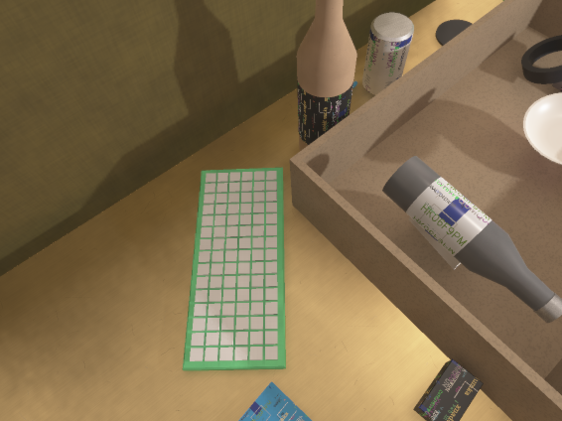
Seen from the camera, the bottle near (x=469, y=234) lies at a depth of 18.3 inches.
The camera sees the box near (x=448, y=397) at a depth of 18.8 inches.
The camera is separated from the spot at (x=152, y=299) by 23.0 inches.
